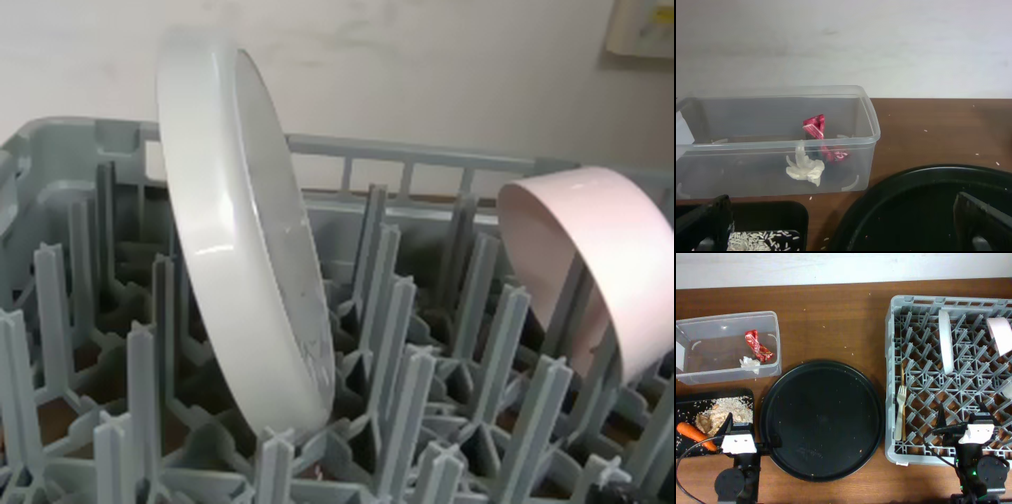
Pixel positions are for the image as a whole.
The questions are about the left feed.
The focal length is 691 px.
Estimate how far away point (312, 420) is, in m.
0.247
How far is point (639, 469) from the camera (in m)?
0.289
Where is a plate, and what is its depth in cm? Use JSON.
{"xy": [249, 232], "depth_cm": 22.3}
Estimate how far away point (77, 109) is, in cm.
58.6
